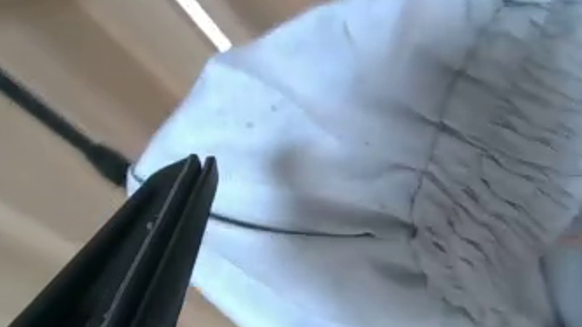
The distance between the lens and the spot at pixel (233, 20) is 78.4 cm.
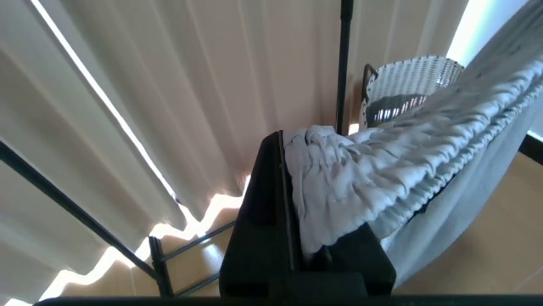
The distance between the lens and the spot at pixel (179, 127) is 89.2 cm.
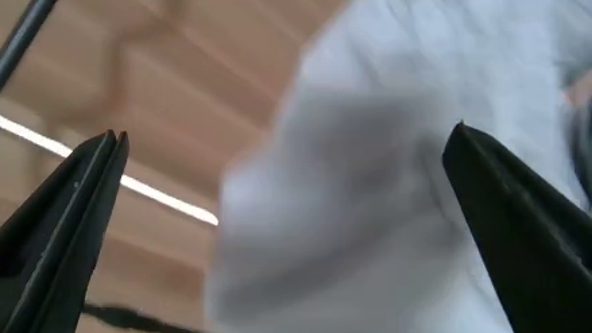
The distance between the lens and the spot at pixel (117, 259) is 82.6 cm.
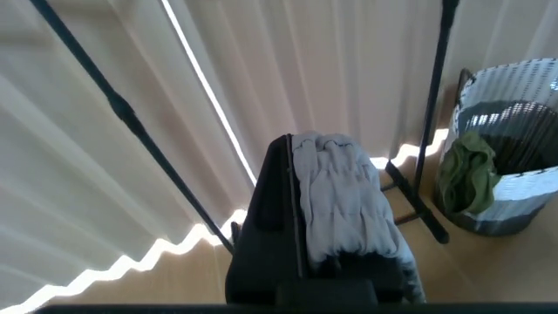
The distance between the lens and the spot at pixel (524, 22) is 100.6 cm.
